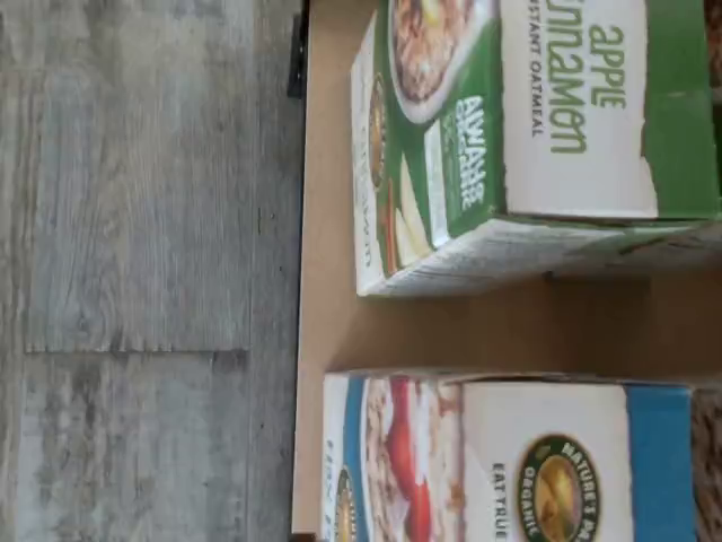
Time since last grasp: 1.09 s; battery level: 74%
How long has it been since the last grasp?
It has been 1.09 s since the last grasp.
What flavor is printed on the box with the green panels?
Apple cinnamon
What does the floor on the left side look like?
Gray wood-look planks
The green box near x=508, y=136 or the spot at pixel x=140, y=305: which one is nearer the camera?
The green box near x=508, y=136.
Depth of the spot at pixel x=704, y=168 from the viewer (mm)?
Approx. 182 mm.
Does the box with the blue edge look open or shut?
The box with the blue edge looks shut.
